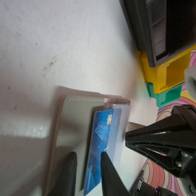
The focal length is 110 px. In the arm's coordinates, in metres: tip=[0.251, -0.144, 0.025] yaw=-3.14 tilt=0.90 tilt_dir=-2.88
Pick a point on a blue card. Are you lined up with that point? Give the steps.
Blue card: at (100, 135)
Where the gripper would land, going straight down: (74, 151)
Gap right in the image ≈ 0.038 m
Gap up in the image ≈ -0.002 m
Image right, in the arm's axes = (cos(yaw), sin(yaw)) = (cos(-3.14), sin(-3.14)) = (-1.000, -0.002)
Image up, in the arm's axes = (-sin(yaw), cos(yaw)) = (0.002, -1.000)
Move = gap right * image right + gap up * image up = 0.038 * (-1.000, -0.002) + (-0.002) * (0.002, -1.000) = (-0.038, 0.002) m
Goal = tip + move = (0.251, -0.144) + (-0.038, 0.002) = (0.213, -0.142) m
Distance to move = sqrt((-0.038)^2 + 0.002^2) = 0.038 m
Lined up (within 0.02 m)? 0.038 >= 0.02, so no
